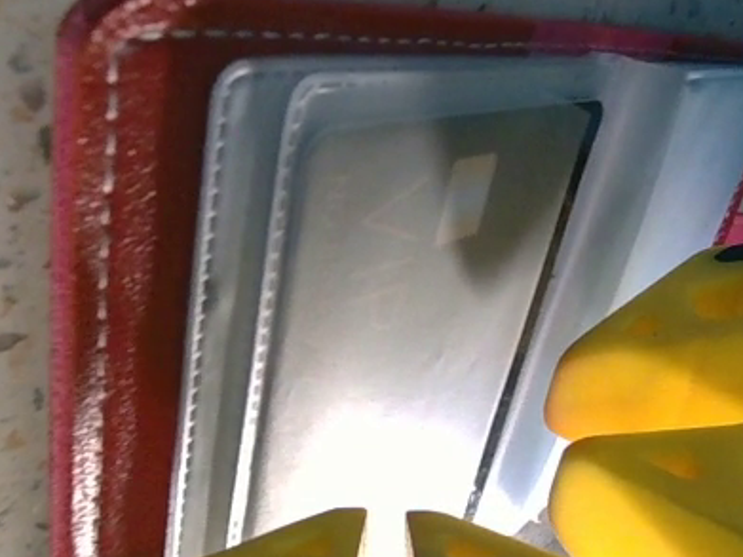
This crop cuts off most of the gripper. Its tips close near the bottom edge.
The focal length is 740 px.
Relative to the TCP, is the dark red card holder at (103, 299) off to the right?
no
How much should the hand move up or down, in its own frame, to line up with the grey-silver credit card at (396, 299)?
1.2 inches up
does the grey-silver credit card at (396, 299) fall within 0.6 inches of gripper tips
no
